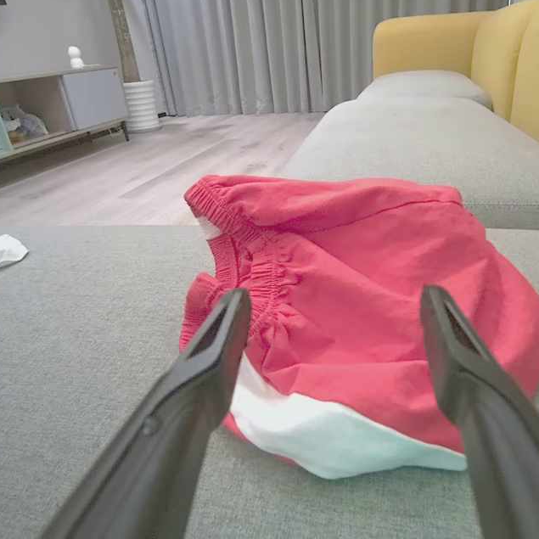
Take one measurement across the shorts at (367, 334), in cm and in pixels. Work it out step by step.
Real size ~ 16.6 cm
Endpoints: (364, 474), (372, 179)
Size in the image = sqrt((372 - 364)**2 + (474 - 179)**2) = 295 px
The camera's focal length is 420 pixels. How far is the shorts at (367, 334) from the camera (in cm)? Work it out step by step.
Depth = focal length * real size / size in the image = 420 * 16.6 / 295 = 23.6 cm
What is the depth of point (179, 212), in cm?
160.8
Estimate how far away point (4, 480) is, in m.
0.200
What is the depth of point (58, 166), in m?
2.397
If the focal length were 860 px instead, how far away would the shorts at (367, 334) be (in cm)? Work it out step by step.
Depth = focal length * real size / size in the image = 860 * 16.6 / 295 = 48.4 cm
